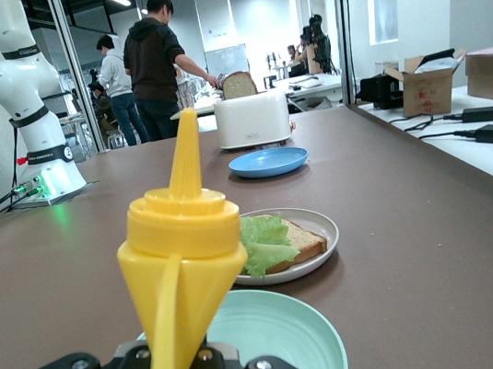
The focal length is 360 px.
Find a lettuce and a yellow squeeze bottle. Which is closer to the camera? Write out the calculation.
Lettuce: pixel (273, 250), depth ~ 40.0 cm
Yellow squeeze bottle: pixel (182, 255), depth ~ 11.0 cm
Comparison: 11.0 < 40.0
Closer: yellow squeeze bottle
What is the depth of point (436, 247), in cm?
43.8
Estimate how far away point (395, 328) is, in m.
0.33
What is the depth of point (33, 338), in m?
0.44
